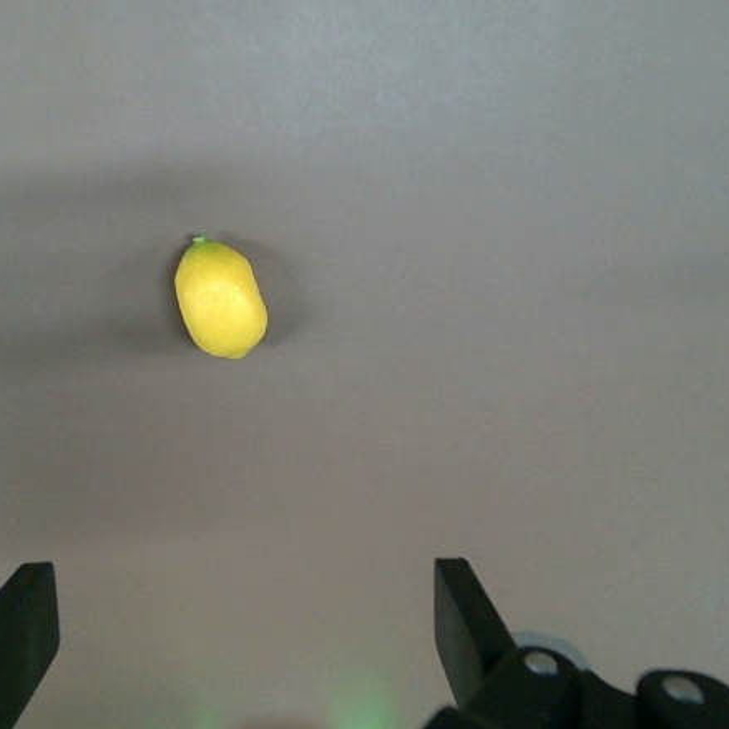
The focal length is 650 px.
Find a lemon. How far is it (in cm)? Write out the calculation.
Position in the image: (221, 303)
Edge pixels: (198, 236), (238, 357)
Size in the image = √((238 − 198)² + (357 − 236)²) = 127 px
Real size ≈ 9.3 cm
Distance from the camera = focal length × real size / size in the image = 650 × 9.3 / 127 = 47.6 cm
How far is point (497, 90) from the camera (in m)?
0.461
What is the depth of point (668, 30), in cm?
45.3
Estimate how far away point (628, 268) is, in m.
0.511
